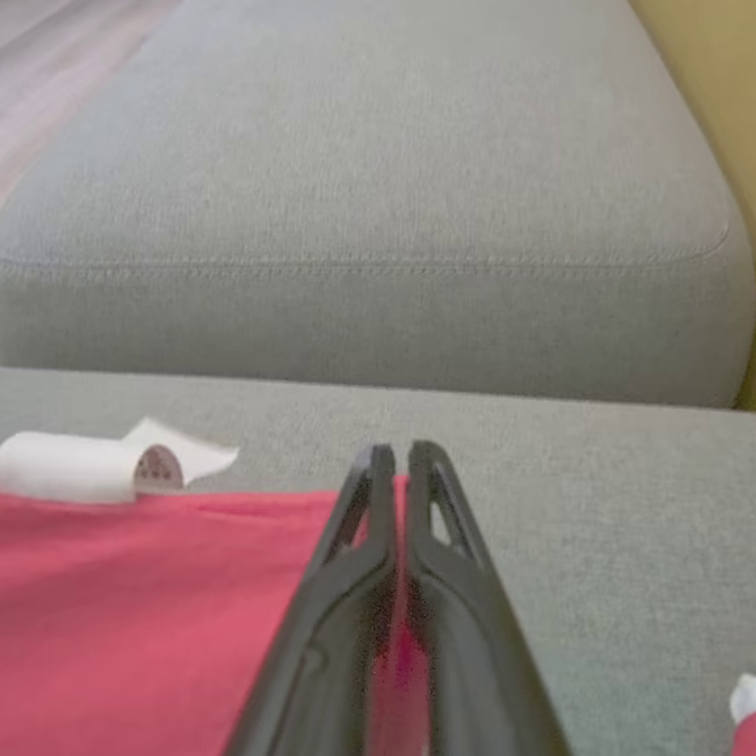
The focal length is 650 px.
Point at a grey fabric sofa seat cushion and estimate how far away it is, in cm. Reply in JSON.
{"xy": [384, 191], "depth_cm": 41.8}
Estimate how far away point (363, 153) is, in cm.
44.0
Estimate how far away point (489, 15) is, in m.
0.606
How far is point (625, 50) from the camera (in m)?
0.567
